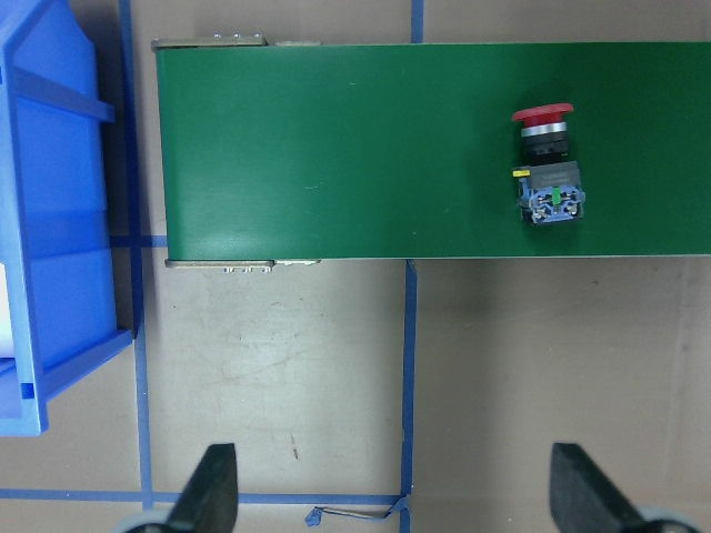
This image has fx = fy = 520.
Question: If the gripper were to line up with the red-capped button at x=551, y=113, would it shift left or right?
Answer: right

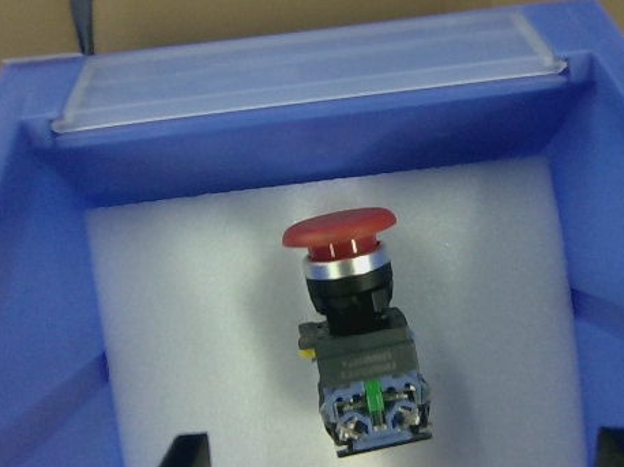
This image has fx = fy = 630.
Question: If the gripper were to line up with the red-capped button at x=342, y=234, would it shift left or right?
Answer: left

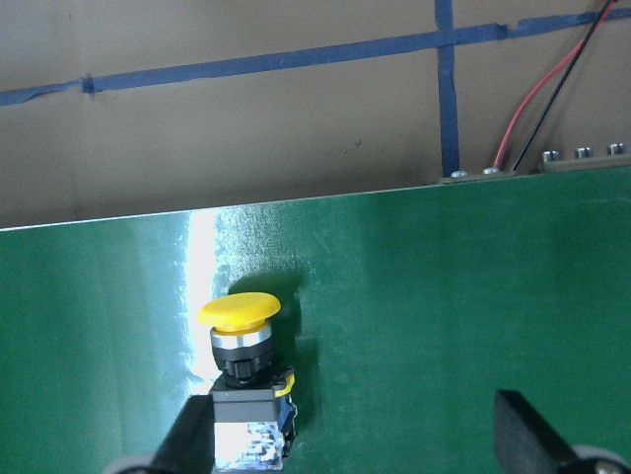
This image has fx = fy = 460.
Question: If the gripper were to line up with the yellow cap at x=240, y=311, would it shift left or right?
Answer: left

